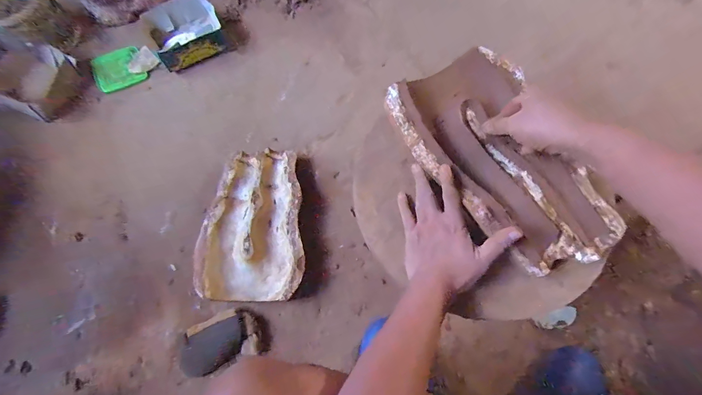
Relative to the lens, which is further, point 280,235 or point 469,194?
point 280,235

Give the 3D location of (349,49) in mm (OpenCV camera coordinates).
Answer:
(-5, -452, 990)

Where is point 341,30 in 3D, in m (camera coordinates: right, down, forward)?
(-0.031, -0.519, 1.004)

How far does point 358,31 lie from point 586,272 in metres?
0.884

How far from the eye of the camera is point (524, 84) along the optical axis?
0.509m

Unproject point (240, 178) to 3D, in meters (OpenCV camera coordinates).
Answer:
(-0.261, -0.045, 0.768)

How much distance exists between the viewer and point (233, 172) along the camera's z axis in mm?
770

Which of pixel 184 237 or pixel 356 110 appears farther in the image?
pixel 356 110

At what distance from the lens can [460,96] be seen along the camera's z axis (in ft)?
1.690

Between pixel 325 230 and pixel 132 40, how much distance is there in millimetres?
774

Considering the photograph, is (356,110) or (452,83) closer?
(452,83)

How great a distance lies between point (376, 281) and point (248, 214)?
323 mm

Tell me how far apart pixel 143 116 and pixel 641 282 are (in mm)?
1298

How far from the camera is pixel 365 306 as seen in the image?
28.10 inches

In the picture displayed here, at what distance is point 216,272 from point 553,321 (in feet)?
2.415

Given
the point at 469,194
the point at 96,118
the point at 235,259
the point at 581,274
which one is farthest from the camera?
the point at 96,118

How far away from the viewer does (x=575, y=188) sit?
0.454m

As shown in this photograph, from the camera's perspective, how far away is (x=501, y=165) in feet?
1.550

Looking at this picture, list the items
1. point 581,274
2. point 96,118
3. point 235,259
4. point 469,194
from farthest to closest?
point 96,118 > point 235,259 > point 581,274 > point 469,194

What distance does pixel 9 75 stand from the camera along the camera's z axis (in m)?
0.827

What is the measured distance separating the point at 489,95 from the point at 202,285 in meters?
0.636

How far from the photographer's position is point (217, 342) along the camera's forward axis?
63.5 cm

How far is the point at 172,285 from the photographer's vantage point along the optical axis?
71.7cm
